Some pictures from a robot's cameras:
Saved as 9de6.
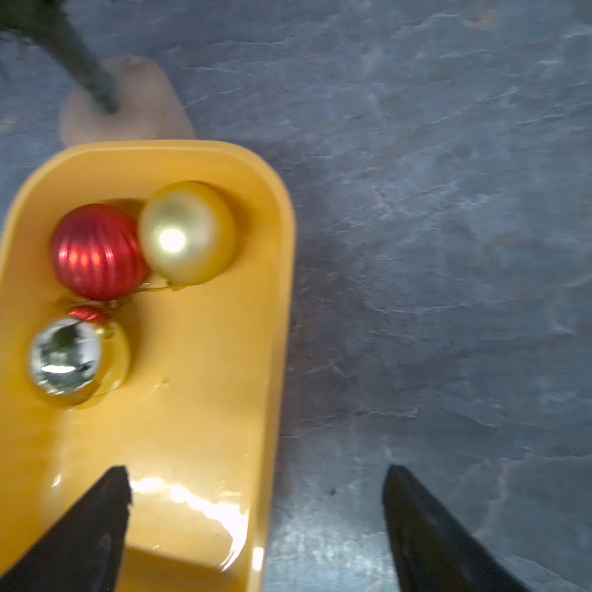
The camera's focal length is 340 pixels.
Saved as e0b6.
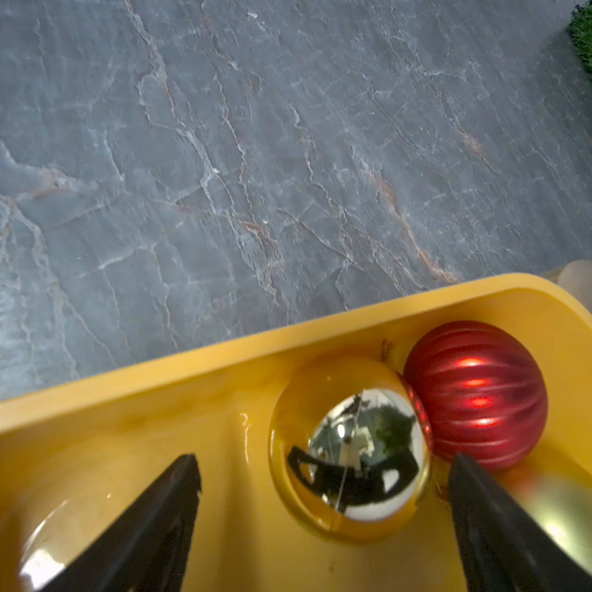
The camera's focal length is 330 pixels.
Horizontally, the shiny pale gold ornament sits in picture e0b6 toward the right.
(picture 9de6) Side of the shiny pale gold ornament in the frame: left.
